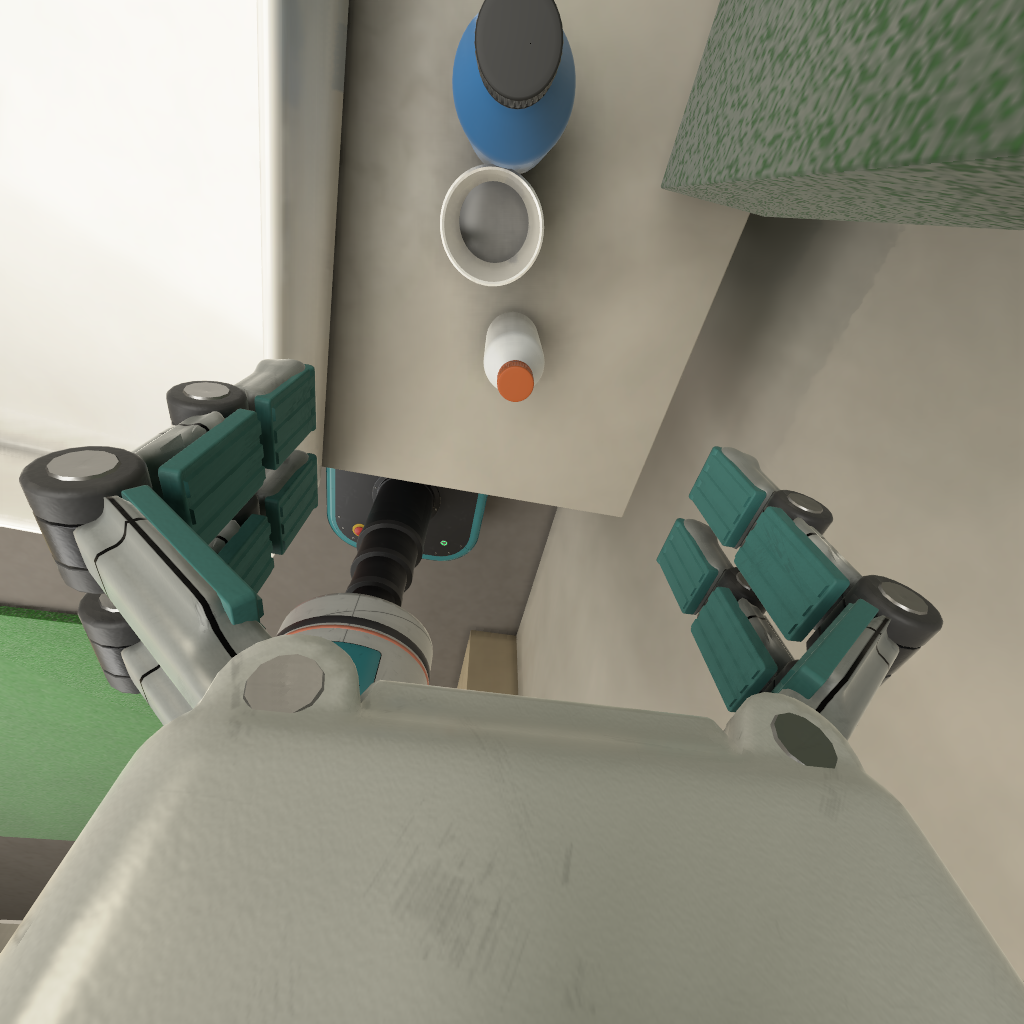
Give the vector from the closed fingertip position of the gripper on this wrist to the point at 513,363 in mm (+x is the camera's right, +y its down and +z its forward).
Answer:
(2, -99, 194)

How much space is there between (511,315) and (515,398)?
0.407ft

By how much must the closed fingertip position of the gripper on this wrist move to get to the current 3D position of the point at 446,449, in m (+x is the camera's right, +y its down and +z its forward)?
(-0.074, -0.060, 0.379)

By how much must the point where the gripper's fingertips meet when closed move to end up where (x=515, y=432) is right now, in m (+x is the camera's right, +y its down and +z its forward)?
(0.005, -0.078, 0.368)

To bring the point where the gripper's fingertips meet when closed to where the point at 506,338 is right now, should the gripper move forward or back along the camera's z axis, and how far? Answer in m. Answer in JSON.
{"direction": "forward", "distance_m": 0.221}

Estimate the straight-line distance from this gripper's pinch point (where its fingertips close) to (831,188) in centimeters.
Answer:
19.2

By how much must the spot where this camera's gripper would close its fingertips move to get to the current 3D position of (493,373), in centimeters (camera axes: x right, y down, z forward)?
(-1.4, -10.1, 22.5)

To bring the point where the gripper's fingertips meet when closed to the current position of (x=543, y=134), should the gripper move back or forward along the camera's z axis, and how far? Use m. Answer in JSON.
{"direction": "forward", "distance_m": 0.105}

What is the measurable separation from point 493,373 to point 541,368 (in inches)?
1.63

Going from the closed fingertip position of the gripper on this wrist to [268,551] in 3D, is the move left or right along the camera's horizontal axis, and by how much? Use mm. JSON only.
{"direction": "left", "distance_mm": 62}

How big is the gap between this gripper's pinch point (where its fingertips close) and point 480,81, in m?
0.212

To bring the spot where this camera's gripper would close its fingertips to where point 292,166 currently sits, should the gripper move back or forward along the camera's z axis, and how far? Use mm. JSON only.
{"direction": "forward", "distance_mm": 147}

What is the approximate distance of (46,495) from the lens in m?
0.065

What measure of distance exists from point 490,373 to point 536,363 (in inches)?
1.53

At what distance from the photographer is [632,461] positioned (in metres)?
0.540

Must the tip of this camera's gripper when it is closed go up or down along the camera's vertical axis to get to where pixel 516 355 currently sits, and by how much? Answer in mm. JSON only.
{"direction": "up", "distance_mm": 111}

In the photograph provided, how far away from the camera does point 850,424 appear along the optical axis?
44.5 centimetres

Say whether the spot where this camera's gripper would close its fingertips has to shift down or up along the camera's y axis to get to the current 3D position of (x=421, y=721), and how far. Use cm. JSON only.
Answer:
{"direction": "down", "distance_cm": 3.5}

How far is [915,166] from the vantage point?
135 millimetres

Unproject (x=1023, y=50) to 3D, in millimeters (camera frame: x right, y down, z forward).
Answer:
(122, -110, 110)
